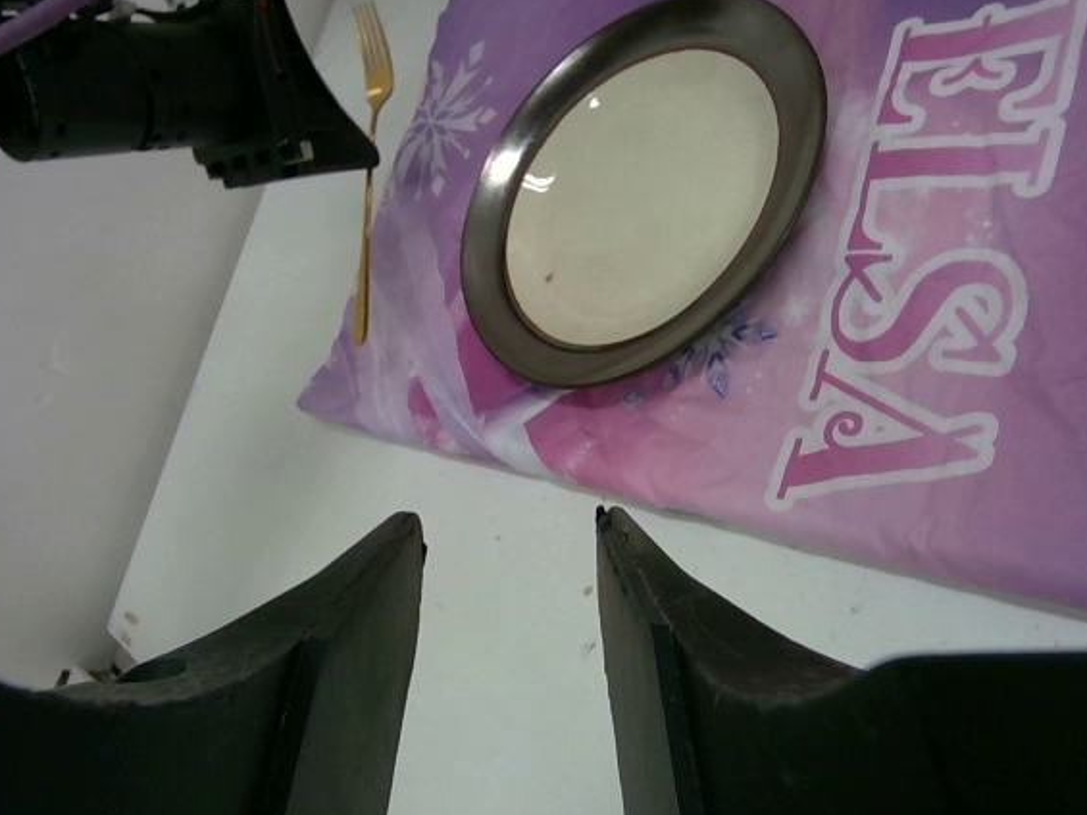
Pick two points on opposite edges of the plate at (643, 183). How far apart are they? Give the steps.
Physical size ≈ 21.7 cm
Opposite edges: (502, 360), (784, 14)
Size in the image = √((784 − 502)² + (360 − 14)²) = 446 px
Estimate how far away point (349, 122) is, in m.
0.442
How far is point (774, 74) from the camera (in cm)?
35.7
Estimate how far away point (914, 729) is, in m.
0.032
